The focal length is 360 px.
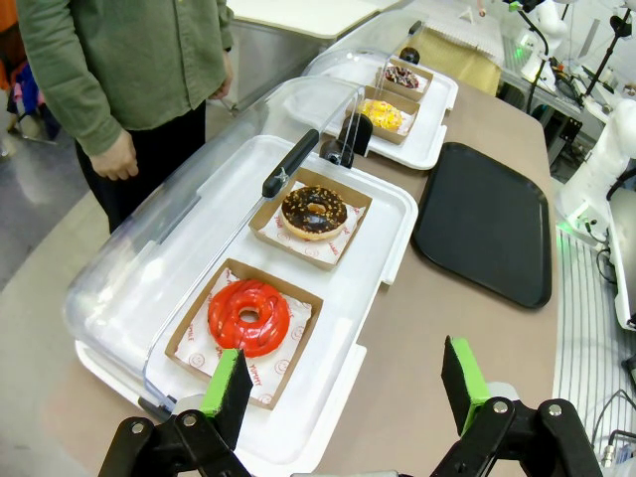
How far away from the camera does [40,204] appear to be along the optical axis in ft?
4.641

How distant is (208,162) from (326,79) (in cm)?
20.6

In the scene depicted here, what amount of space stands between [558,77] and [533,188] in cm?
173.0

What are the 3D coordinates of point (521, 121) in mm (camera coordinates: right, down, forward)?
(579, -348, 871)

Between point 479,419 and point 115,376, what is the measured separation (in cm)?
38.0

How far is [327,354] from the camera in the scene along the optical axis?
0.414 metres

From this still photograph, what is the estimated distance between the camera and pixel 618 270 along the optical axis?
709mm

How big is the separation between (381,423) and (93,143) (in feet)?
1.912

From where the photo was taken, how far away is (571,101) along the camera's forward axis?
1545 mm

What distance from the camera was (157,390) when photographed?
337 mm

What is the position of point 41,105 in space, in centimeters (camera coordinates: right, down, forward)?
(-162.5, -81.1, 155.3)

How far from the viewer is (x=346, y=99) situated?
1.380ft

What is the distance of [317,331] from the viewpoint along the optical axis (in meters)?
0.430

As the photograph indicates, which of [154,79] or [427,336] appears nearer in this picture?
[427,336]

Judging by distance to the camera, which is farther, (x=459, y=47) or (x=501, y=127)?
(x=459, y=47)

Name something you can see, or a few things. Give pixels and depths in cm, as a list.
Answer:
- black tray (487, 221): 60.0 cm

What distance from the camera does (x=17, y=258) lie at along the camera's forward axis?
1.224 meters

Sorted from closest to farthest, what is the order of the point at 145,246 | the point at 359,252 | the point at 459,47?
the point at 145,246
the point at 359,252
the point at 459,47
